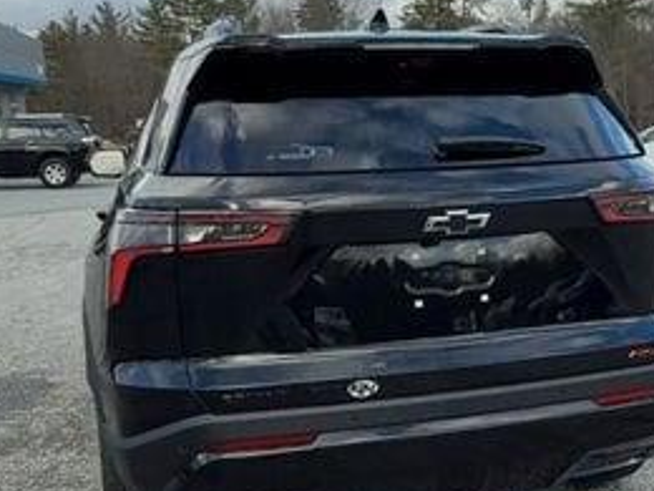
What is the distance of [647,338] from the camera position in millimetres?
2831

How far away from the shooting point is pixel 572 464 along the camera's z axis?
9.15ft

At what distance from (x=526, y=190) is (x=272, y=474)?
1.10m

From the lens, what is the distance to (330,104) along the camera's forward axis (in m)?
2.85

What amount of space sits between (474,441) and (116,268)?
44.1 inches

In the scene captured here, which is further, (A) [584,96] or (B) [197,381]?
(A) [584,96]

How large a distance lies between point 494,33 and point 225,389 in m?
1.51

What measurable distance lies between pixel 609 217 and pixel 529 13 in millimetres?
62276

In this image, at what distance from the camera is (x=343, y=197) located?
2585 mm

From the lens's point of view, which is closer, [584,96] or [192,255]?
[192,255]

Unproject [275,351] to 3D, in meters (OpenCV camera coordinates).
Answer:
(-0.14, 0.29, 2.57)

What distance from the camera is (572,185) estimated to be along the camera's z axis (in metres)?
2.79

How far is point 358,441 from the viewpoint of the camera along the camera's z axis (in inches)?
101

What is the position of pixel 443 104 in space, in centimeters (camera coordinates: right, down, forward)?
(37, -44, 293)

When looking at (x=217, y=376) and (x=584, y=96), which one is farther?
(x=584, y=96)

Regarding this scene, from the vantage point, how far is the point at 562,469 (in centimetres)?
279

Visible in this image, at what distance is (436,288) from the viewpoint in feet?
8.76

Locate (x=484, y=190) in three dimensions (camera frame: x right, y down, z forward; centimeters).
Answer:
(46, -16, 269)

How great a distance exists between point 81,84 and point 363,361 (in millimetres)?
66027

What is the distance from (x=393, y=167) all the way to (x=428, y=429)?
763 millimetres

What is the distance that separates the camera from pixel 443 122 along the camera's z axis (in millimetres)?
2878
